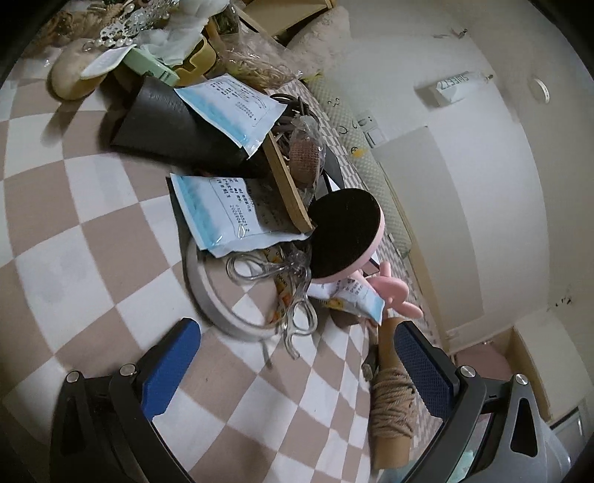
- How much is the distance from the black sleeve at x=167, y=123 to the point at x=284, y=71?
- I'd say 5.2 inches.
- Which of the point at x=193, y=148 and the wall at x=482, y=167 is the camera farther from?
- The wall at x=482, y=167.
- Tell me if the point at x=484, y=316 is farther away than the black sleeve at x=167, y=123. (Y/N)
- Y
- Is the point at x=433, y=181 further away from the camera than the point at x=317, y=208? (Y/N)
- Y
